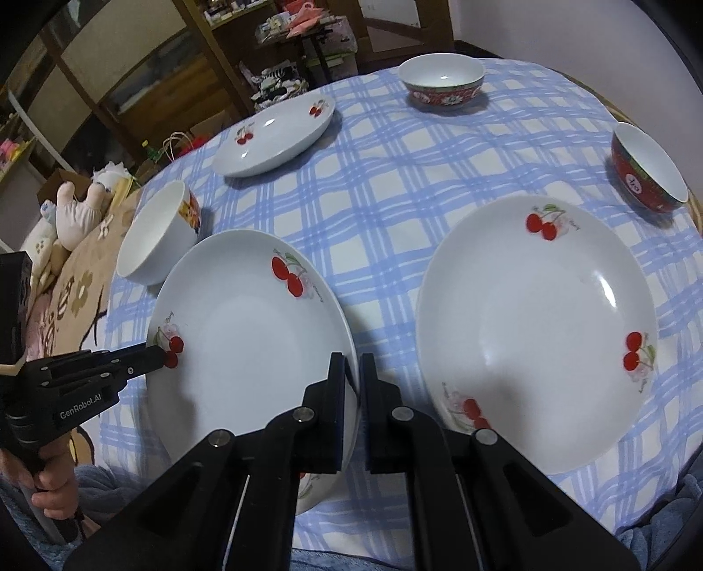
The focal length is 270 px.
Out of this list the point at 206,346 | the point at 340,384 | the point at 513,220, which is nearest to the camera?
the point at 340,384

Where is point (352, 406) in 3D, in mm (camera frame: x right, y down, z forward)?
(1, 53, 118)

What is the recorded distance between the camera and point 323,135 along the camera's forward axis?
29.9 centimetres

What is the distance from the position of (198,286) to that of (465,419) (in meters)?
0.204

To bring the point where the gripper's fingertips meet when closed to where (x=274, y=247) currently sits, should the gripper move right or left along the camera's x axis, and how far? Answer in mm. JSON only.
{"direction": "left", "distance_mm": 46}

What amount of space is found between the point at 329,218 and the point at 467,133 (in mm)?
169

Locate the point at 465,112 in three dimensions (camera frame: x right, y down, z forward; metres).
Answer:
(0.141, -0.219, 0.258)

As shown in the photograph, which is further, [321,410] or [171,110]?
[171,110]

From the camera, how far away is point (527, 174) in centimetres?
18.9

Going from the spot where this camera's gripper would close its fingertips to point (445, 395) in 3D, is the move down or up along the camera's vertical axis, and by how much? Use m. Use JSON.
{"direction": "down", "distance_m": 0.023}

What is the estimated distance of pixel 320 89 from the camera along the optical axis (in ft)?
1.195

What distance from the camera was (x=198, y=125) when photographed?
0.991 meters

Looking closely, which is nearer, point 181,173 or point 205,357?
point 205,357

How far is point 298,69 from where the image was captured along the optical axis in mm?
1120

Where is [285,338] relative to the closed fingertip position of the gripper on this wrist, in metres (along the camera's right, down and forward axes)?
(-0.041, -0.007, 0.034)

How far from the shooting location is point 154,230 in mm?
292

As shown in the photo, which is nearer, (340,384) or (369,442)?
(369,442)

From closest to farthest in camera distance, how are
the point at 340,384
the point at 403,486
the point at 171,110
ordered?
the point at 340,384 < the point at 403,486 < the point at 171,110

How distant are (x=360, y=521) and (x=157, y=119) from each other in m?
1.738

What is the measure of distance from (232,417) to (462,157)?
294 millimetres

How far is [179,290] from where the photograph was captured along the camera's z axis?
18.2 centimetres

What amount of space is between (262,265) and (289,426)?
4.56 inches

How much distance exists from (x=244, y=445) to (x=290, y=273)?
0.104 meters

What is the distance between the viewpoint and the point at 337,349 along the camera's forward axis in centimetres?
13.4

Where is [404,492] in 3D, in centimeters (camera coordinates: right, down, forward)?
(3.4, 12.8, 13.5)

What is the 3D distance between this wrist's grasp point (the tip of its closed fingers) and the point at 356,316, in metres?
0.065

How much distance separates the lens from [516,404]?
13.4cm
